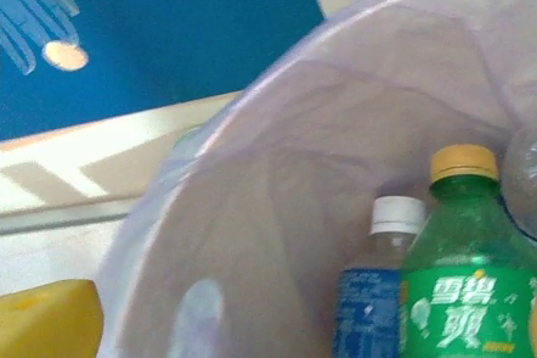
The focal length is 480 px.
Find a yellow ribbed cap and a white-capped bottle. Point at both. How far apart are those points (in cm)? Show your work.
Yellow ribbed cap: pixel (459, 158), depth ≈ 21.5 cm
White-capped bottle: pixel (365, 347), depth ≈ 22.5 cm
Gap across the image ≈ 9.9 cm
Depth gap = 22.5 - 21.5 = 1.0 cm
Total distance = √(gap across the image² + depth gap²) = √(9.9² + 1.0²) = 10.0 cm
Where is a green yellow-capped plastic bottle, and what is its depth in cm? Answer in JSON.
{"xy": [473, 274], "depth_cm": 17.7}
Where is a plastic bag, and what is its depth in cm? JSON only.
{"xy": [219, 277], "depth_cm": 19.2}
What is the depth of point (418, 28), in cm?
19.6
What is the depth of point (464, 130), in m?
0.246
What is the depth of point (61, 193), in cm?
61.9
